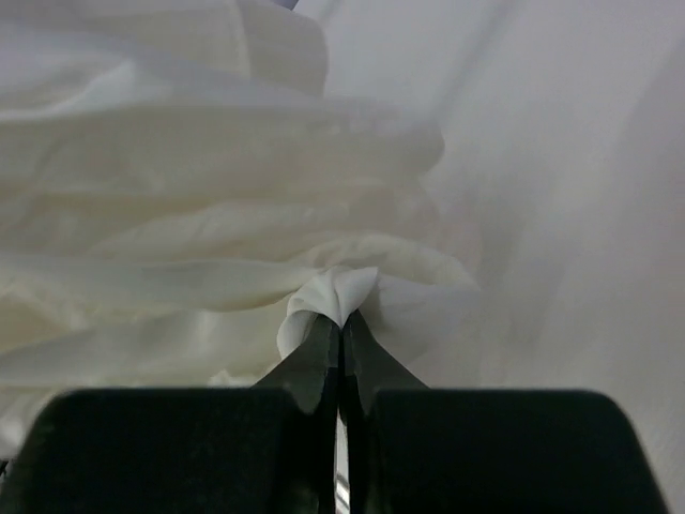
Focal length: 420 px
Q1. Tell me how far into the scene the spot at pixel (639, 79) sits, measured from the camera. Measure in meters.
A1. 0.409m

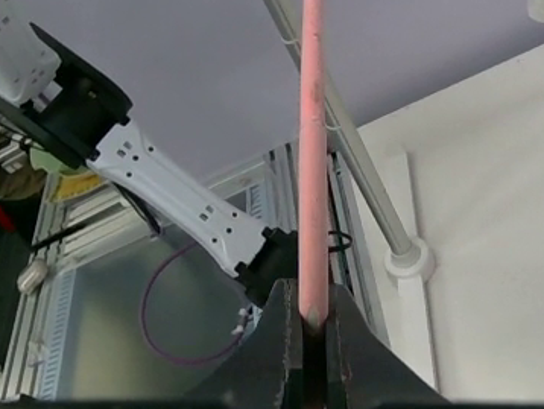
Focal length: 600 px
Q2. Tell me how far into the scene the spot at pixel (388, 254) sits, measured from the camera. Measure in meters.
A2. 0.697m

